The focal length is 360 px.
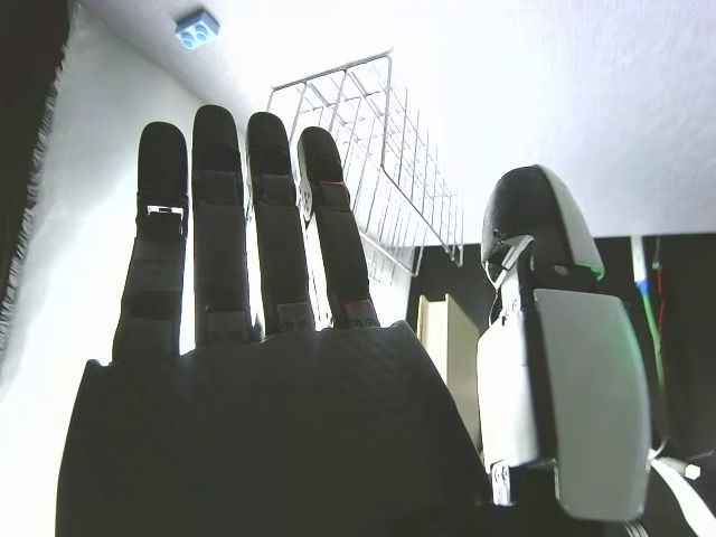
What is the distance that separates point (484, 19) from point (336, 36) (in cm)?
10.5

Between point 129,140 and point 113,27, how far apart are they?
3.68 inches

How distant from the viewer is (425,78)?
27.9cm

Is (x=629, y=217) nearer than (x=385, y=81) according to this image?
No

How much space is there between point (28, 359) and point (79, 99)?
0.667 feet

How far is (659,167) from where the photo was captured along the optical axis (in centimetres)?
34.5

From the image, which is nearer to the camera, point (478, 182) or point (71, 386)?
point (71, 386)

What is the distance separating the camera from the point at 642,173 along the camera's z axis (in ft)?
1.183

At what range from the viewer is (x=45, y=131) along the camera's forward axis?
249 mm

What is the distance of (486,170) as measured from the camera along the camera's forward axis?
0.397 meters

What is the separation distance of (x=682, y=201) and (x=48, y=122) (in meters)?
0.629

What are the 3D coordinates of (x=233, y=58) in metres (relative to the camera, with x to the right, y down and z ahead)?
(-0.107, -0.193, 0.292)

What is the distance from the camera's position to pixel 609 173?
0.371 metres

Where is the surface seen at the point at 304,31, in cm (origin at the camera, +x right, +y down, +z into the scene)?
(-4.1, -18.9, 25.6)

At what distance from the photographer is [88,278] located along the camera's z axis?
27.6 cm

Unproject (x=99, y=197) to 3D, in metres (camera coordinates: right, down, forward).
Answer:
(-0.214, -0.074, 0.282)

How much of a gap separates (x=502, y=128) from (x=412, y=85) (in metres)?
0.098

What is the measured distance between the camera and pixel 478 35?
9.17 inches

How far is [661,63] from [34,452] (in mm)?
528

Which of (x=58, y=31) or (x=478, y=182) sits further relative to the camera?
(x=478, y=182)

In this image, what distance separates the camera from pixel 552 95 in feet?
0.911
